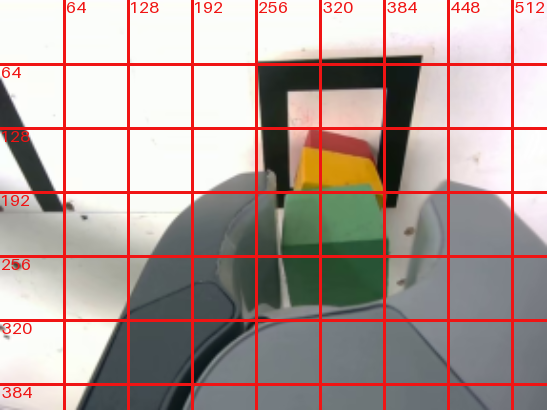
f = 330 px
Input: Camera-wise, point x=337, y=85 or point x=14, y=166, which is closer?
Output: point x=337, y=85
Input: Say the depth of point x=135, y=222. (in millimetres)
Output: 277
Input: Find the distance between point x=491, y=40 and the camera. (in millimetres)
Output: 187
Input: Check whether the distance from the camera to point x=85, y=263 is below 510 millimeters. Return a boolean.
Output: True
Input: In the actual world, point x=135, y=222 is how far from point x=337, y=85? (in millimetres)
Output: 191
